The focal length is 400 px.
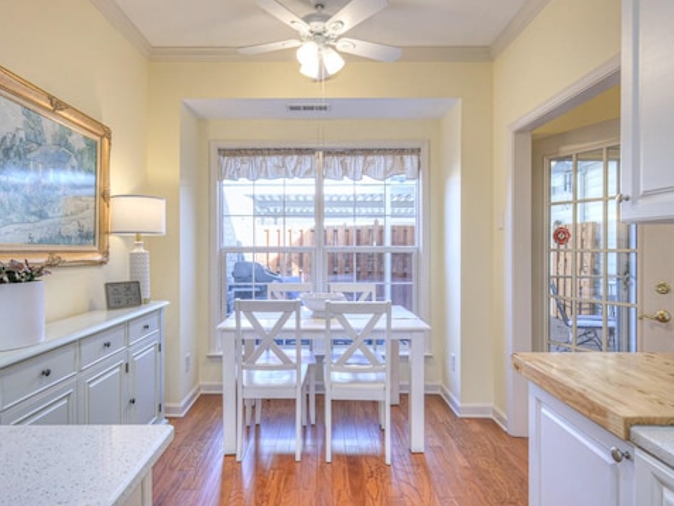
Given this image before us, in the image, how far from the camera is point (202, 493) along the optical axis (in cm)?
204

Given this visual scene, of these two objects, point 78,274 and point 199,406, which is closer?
point 78,274

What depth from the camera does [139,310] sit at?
2329 mm

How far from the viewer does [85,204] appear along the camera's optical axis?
2.22 meters

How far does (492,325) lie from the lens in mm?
3050

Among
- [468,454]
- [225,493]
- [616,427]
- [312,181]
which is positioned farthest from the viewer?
[312,181]

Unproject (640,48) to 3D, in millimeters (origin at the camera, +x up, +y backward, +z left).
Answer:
(624, -1260, -924)

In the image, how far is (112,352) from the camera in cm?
203

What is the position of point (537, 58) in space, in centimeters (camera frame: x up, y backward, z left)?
(117, -246, -120)

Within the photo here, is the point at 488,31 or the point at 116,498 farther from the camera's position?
the point at 488,31

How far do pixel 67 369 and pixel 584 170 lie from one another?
314cm

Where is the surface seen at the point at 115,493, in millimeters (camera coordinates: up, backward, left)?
(-387, -628, 358)

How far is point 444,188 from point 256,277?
183cm

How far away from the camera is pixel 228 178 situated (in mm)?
3529

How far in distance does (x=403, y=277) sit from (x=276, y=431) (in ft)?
5.56

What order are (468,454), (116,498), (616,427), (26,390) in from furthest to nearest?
(468,454)
(26,390)
(616,427)
(116,498)

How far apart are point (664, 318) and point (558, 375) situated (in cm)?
150

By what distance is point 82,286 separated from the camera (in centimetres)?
220

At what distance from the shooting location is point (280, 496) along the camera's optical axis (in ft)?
6.66

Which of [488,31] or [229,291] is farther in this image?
[229,291]

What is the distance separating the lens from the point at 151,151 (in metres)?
3.01

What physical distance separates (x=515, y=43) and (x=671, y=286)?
1773 mm

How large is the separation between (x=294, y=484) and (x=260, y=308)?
3.14 feet
